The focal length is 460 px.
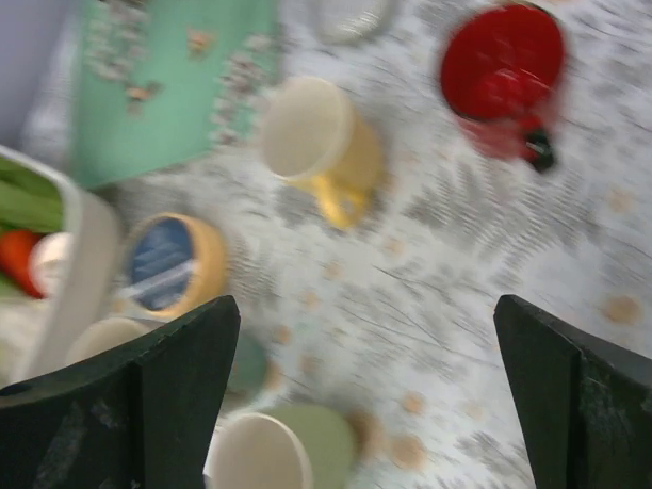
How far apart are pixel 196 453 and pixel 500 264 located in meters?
0.296

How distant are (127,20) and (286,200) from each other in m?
0.369

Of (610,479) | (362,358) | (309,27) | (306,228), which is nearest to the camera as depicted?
(610,479)

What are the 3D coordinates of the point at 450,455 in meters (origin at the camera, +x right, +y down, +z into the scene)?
(0.097, 0.164, 0.348)

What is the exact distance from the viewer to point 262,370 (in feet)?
1.430

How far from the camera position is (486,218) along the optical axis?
1.207 ft

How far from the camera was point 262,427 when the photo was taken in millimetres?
328

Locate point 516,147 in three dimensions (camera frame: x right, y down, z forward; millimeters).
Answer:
(141, -72, 329)

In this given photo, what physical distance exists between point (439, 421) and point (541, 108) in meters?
0.244

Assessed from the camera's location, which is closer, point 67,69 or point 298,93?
point 298,93

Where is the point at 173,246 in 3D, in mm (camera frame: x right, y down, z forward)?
(-148, 2, 466)

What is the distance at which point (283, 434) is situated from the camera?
338 mm

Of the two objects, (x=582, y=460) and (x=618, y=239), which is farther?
(x=618, y=239)

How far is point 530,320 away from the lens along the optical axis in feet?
0.381

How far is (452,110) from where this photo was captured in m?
0.309

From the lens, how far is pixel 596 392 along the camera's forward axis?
0.265 ft

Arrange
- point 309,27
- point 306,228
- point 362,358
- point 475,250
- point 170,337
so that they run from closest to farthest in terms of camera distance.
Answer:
point 170,337
point 475,250
point 362,358
point 306,228
point 309,27

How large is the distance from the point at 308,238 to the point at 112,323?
0.588 feet

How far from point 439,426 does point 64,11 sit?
2.571 ft

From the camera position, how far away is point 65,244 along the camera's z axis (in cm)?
51.9

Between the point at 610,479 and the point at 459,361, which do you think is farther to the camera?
the point at 459,361

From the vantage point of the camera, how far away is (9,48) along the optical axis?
2.275 ft

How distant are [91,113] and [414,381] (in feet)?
1.746
